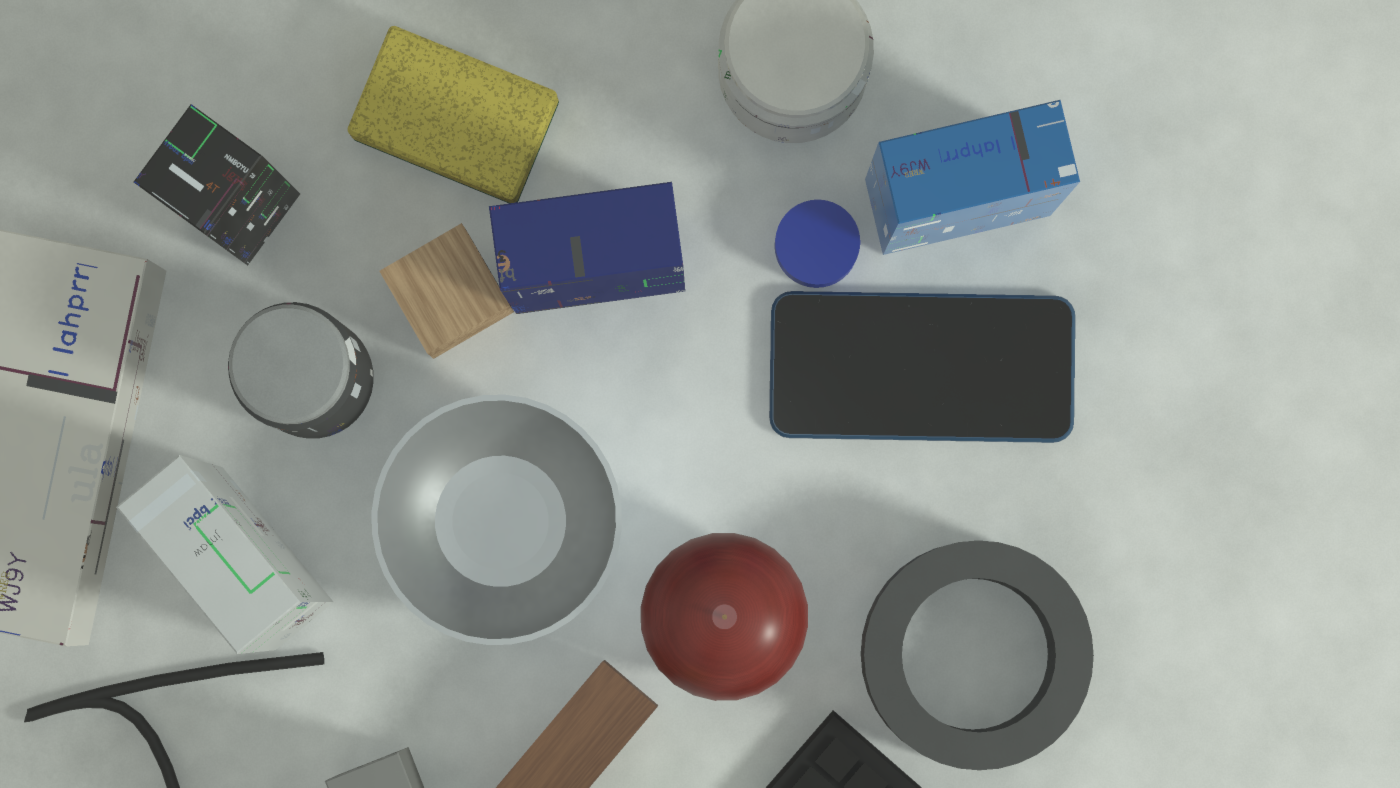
How far does the camera sit from the sponge at (453, 115) in meters? Leave out the unit. -> 2.01
Let me know the depth of the box at (218, 184). In meters, please. Leave out the unit. -> 1.87
Quick one: depth of the jar at (300, 370) in meters? Leave out the unit. -> 1.91
Where along the depth axis is pixel (743, 546), counting from the camera in meters? Leave out the unit. -> 1.97
What distance separates the jar at (300, 370) from the box at (218, 184) in meters? Leave out the unit. -> 0.10
How far is pixel (300, 209) from me, looking through this camera in meters? Leave out the unit. -> 2.04
How far is pixel (266, 296) located from pixel (959, 18) in meters? Leave out the unit. -> 0.38
